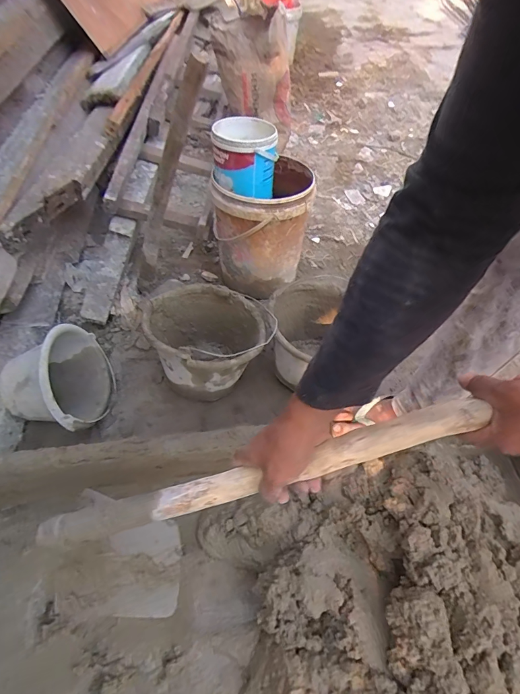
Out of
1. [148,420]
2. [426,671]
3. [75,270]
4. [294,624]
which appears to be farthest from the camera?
[75,270]

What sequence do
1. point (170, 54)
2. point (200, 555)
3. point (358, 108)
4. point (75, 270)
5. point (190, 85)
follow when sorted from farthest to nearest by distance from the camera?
point (358, 108)
point (170, 54)
point (75, 270)
point (200, 555)
point (190, 85)

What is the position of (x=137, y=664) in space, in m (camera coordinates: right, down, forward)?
(-0.233, 0.601, 0.721)

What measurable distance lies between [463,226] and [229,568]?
794 millimetres

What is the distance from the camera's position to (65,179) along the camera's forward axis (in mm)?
1193

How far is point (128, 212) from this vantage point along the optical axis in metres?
1.31

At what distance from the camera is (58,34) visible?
1701 millimetres

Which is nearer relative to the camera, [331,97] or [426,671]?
[426,671]

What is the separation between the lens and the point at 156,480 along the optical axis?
0.91m

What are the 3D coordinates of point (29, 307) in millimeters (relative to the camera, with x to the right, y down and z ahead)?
(-693, -118, 1144)

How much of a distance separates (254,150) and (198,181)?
79.6cm

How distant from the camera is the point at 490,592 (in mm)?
645

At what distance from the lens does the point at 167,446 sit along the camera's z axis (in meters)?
0.83

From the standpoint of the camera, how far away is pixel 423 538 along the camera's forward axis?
672 mm

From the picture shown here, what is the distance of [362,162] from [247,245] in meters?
1.15

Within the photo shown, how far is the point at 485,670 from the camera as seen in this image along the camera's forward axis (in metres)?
0.58

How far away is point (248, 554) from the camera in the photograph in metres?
0.80

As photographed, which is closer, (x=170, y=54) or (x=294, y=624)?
(x=294, y=624)

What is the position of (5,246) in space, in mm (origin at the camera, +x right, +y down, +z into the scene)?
(-684, -270, 1023)

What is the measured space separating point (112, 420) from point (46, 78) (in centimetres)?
149.3

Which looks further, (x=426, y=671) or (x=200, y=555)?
(x=200, y=555)

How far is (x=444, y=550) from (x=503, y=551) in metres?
0.14

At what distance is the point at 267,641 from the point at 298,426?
0.54 metres
